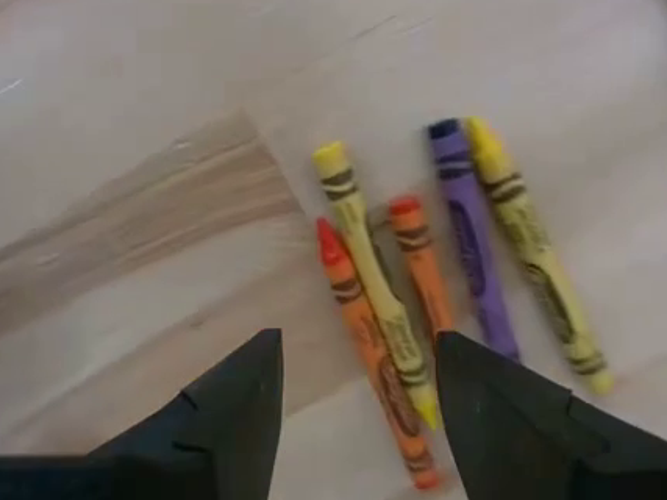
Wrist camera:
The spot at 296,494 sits 6in from the camera.
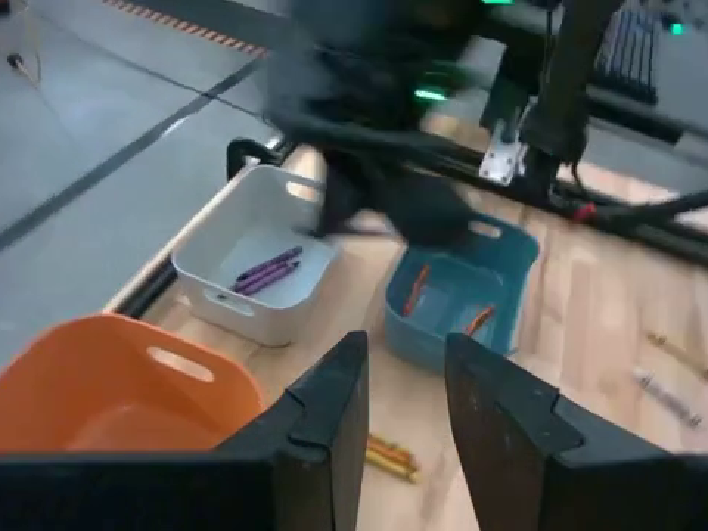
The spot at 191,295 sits 19in from the camera.
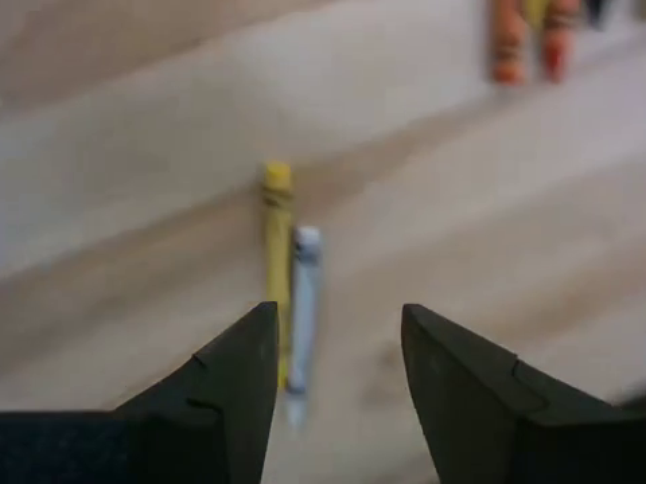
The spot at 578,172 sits 7in from the camera.
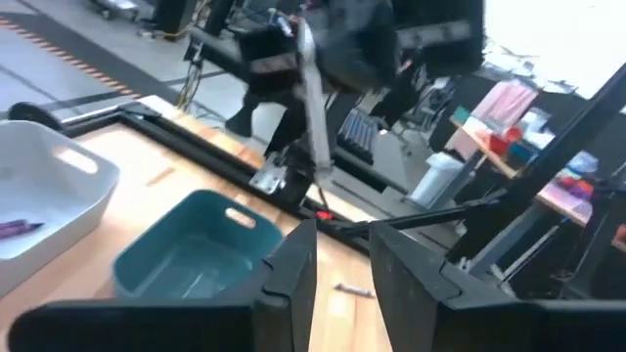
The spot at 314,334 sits 17in from the camera.
